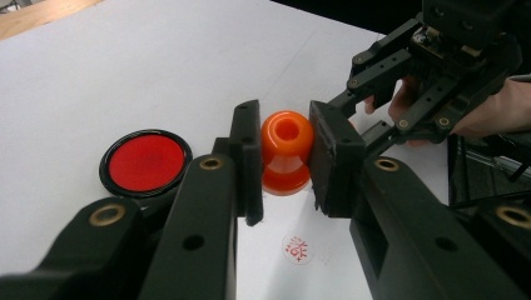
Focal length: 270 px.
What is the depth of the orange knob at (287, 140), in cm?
10.4
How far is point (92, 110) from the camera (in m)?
0.255
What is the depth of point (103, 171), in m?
0.200
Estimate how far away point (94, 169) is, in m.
0.215
